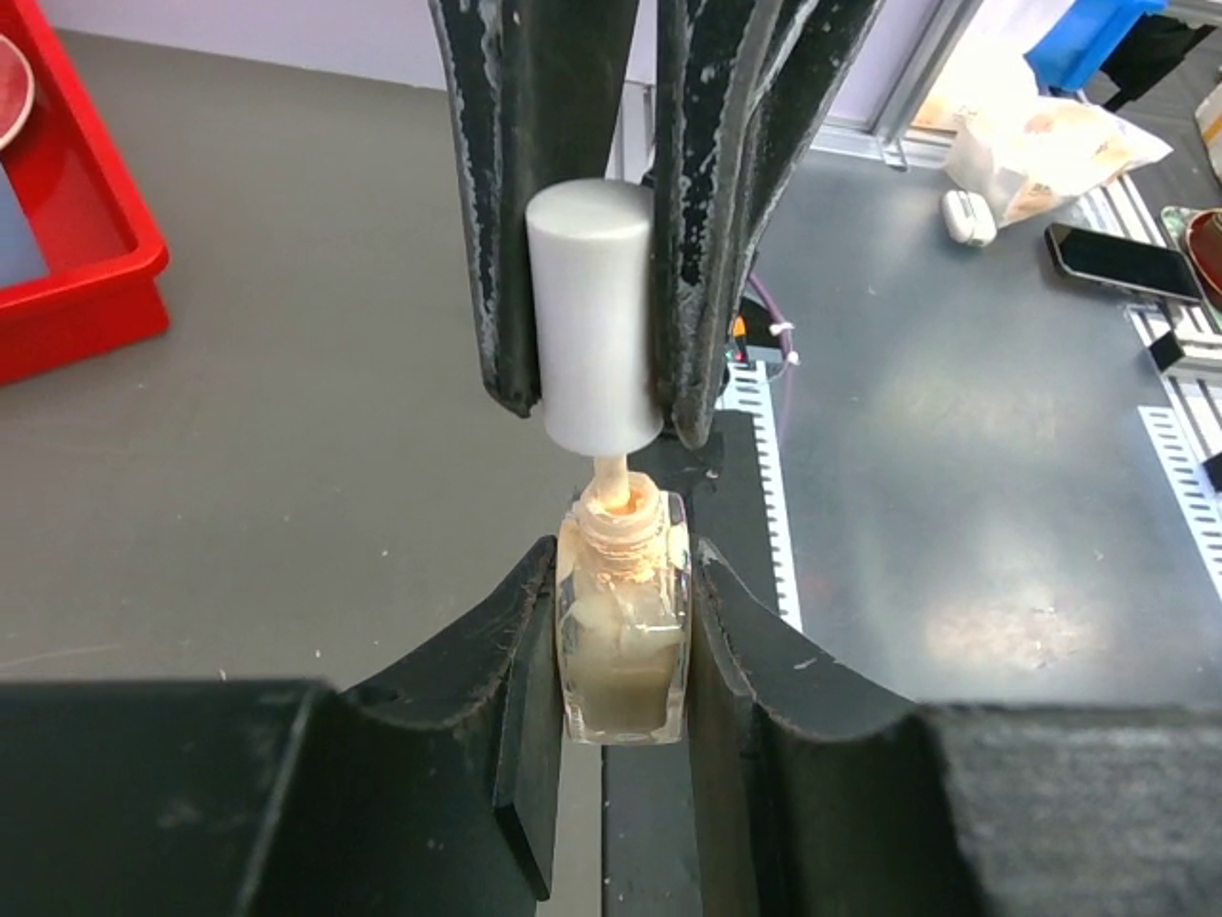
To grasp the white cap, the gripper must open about 0.5 inches.
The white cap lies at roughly 3.1 inches from the camera.
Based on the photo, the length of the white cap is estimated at 1.3 inches.
